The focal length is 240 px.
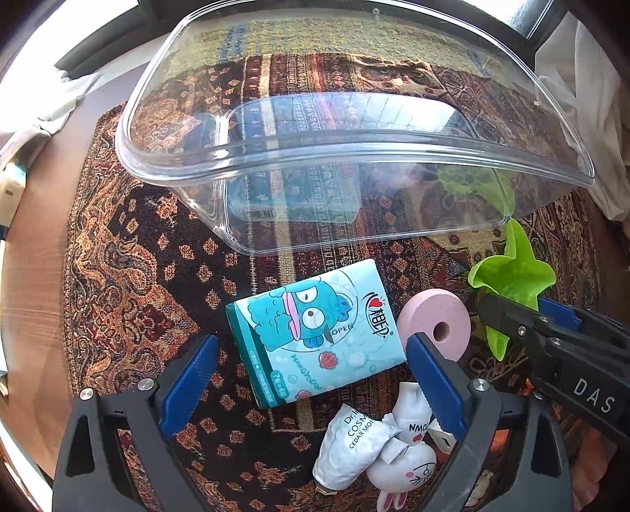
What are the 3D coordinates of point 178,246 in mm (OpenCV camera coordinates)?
(-87, -13, 140)

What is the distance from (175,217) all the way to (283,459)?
0.571ft

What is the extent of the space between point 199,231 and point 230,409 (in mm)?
113

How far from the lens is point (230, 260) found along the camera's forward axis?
14.0 cm

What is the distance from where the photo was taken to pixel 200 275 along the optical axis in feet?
0.451

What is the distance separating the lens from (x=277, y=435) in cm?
12.1

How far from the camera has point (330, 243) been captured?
0.142 metres

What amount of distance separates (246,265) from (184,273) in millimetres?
42

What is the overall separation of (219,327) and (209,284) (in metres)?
0.027

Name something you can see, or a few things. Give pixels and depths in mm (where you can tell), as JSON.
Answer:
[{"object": "clear bin", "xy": [354, 166]}, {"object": "desk rug", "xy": [130, 295], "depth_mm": 135}, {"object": "tissue pack", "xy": [315, 331]}, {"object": "pink ring", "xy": [433, 325]}]

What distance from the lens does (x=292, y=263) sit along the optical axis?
140mm

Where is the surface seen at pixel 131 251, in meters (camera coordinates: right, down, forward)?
(-0.131, -0.011, 0.140)

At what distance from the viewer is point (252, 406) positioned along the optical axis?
0.125 meters

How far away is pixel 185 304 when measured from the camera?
13.4cm

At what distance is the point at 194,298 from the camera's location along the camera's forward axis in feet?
0.444
